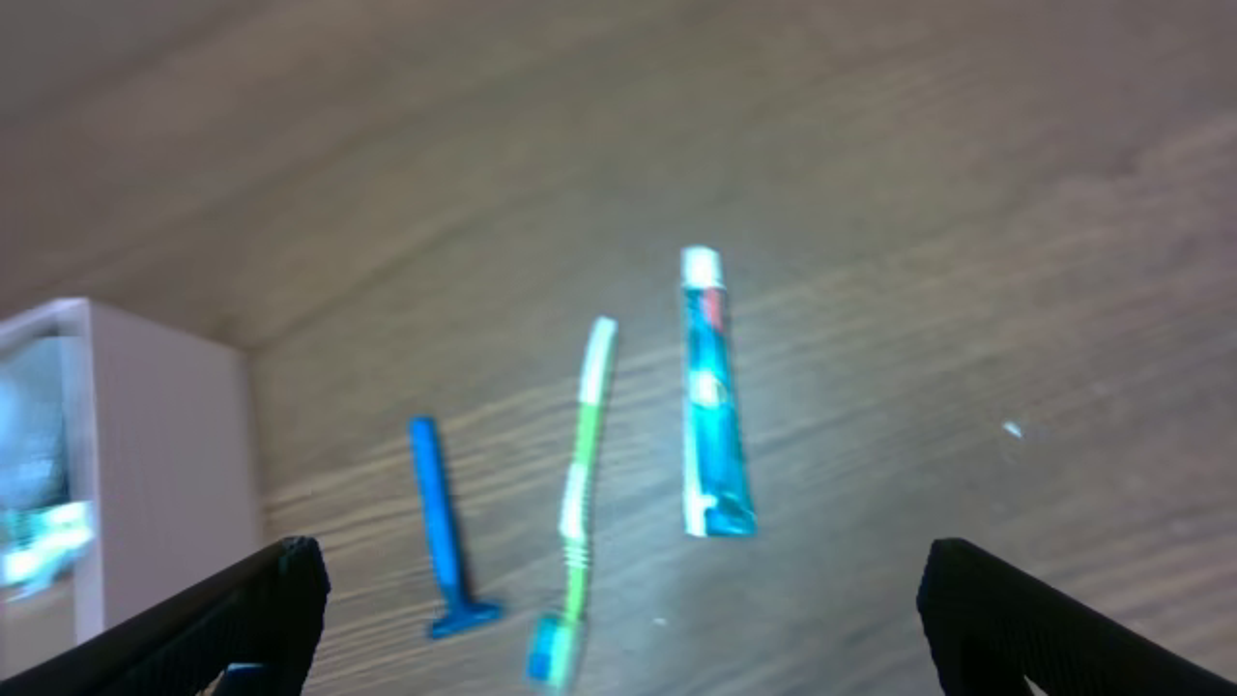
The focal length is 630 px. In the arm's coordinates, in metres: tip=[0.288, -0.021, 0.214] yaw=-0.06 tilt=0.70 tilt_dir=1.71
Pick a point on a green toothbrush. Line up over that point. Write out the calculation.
Green toothbrush: pixel (561, 627)
Spot straight below the gripper: (691, 528)
Offset right in the picture ≈ -0.064 m
Offset up in the picture ≈ -0.046 m
Picture right, in the arm's axes = (cos(yaw), sin(yaw)) = (cos(-0.06), sin(-0.06)) = (0.998, -0.060)
Picture up, in the arm's axes = (-sin(yaw), cos(yaw)) = (0.060, 0.998)
Move = offset right · picture right + offset up · picture up = -0.064 · (0.998, -0.060) + (-0.046) · (0.060, 0.998) = (-0.067, -0.042) m
Target = tip + move = (0.288, -0.021) + (-0.067, -0.042) = (0.221, -0.063) m
Length of the move = √((-0.067)² + (-0.042)²) = 0.079 m
Lined up before moving (within 0.02 m)? 0.079 ≥ 0.02, so no
